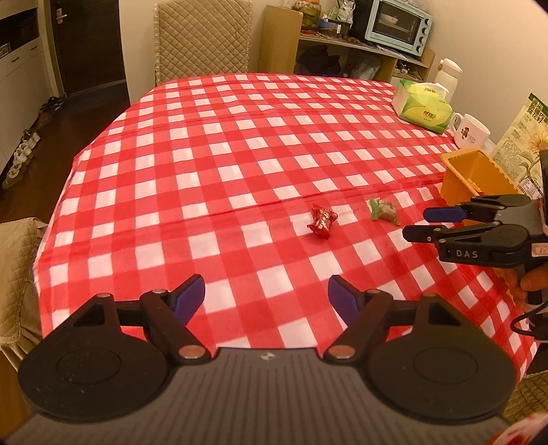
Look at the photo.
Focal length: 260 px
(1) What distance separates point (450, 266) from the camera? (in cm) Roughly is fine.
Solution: ~27 cm
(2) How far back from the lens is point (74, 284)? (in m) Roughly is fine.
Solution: ~0.20 m
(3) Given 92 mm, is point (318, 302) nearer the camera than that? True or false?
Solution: false
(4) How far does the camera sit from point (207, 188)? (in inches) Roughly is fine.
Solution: ~12 in
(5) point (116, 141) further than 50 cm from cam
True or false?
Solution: false
